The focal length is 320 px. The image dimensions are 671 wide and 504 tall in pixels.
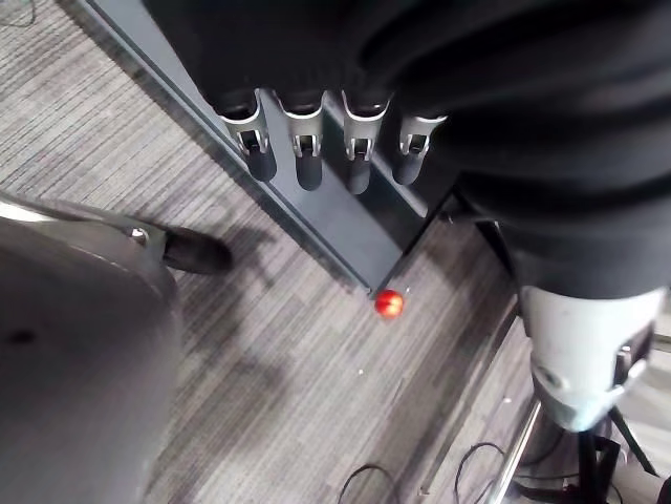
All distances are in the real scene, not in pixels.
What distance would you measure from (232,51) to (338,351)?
0.68 m

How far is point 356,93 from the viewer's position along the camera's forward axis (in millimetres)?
95

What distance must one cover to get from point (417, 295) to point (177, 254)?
552 millimetres

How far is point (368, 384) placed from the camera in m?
0.74

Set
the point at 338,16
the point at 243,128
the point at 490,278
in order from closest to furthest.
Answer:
the point at 338,16 < the point at 243,128 < the point at 490,278

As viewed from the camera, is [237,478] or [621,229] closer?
[621,229]

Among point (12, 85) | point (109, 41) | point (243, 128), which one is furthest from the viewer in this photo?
point (109, 41)

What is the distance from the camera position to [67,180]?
18.59 inches

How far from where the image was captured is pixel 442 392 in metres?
0.85

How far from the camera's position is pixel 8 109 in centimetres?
43.3

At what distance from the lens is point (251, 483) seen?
62.0 cm

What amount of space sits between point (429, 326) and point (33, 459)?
0.80 m

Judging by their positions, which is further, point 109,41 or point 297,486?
point 297,486

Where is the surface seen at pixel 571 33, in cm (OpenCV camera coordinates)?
(3.2, -3.2, 4.5)

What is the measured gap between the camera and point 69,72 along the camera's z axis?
468 millimetres

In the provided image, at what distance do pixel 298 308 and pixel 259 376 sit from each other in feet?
0.50

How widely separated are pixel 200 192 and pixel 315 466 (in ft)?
1.98

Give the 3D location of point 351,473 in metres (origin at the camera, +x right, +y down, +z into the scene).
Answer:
(0.015, 0.482, 0.725)

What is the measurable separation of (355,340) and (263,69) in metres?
0.69

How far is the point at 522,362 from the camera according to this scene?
102.1cm

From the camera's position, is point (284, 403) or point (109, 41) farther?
point (284, 403)

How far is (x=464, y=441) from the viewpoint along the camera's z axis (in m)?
0.89

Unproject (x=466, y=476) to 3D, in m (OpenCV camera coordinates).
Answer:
(0.340, 0.606, 0.898)
